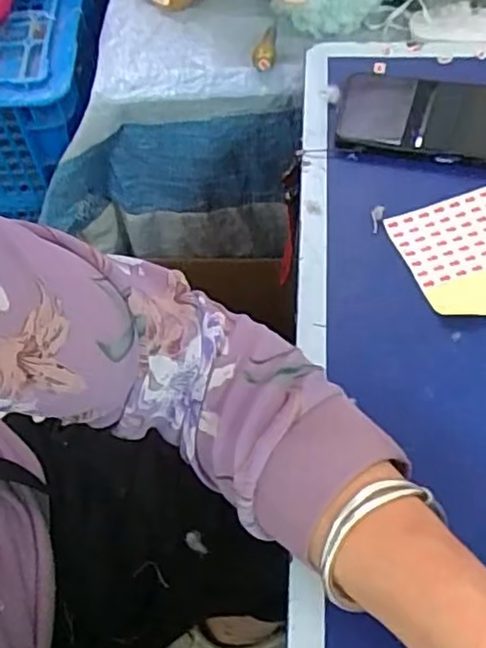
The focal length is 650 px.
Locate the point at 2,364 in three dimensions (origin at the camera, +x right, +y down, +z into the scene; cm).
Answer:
(-10.4, 1.7, 27.7)

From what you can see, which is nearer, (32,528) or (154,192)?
(32,528)

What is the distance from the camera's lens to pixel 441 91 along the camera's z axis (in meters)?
0.533

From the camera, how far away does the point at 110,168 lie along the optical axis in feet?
2.199

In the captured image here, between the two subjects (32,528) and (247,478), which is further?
(32,528)

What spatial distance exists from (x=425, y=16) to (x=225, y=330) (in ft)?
1.360

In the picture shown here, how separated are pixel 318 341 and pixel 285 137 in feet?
0.868

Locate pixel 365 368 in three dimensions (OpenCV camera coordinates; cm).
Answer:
(7.8, 2.8, 41.7)

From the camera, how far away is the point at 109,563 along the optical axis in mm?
494

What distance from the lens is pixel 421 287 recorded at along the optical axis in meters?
0.448

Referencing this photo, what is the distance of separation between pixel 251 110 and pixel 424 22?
0.186 meters

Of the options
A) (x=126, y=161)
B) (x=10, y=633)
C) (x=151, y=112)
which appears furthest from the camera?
(x=126, y=161)

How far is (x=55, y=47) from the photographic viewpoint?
2.060ft

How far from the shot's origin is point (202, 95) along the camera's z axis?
59.2 centimetres

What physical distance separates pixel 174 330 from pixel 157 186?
0.362 metres

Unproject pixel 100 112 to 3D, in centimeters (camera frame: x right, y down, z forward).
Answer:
(-13.2, -19.5, 59.5)

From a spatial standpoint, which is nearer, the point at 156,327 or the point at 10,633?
the point at 156,327

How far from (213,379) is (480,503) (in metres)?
0.169

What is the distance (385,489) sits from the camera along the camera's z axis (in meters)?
0.307

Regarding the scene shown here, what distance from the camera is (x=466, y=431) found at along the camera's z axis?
39.8 cm

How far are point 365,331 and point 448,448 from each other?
88 mm

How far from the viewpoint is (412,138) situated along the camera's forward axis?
1.797 ft

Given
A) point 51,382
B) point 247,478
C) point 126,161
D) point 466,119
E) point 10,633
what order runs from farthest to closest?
point 126,161, point 466,119, point 10,633, point 247,478, point 51,382
